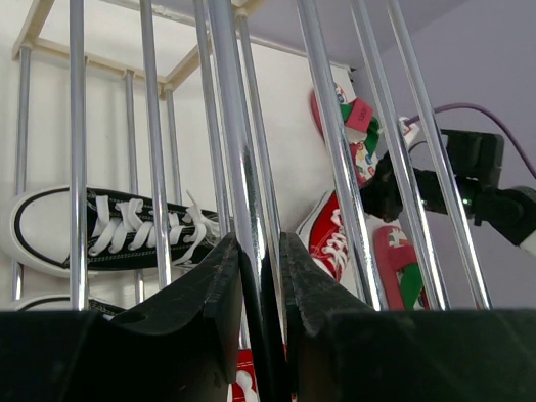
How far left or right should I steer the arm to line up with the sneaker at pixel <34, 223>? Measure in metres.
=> Left: 0.199 metres
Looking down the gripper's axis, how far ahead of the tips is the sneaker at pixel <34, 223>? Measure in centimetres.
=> 11.1 centimetres
